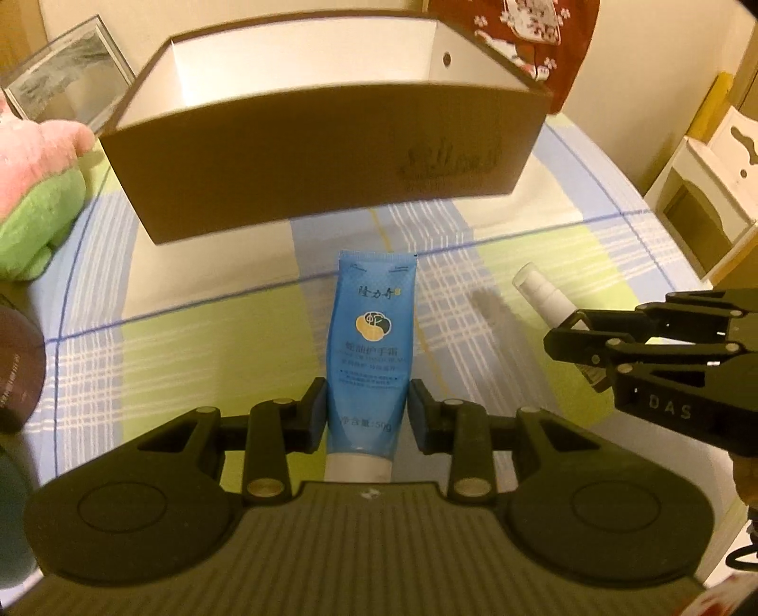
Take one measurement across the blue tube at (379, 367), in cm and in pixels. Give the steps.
Actual size: about 3.8 cm
Edge pixels: (327, 365), (410, 369)
Size in the image = sqrt((410 - 327)^2 + (369 - 365)^2) = 83 px
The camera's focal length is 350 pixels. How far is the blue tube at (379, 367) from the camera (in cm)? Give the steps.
Distance from the camera = focal length * actual size / size in the image = 350 * 3.8 / 83 = 16.0 cm
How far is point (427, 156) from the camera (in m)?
0.259
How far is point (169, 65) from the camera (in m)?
0.287
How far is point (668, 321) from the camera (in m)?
0.147
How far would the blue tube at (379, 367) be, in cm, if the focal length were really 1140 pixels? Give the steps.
Distance from the camera = focal length * actual size / size in the image = 1140 * 3.8 / 83 = 52.2 cm
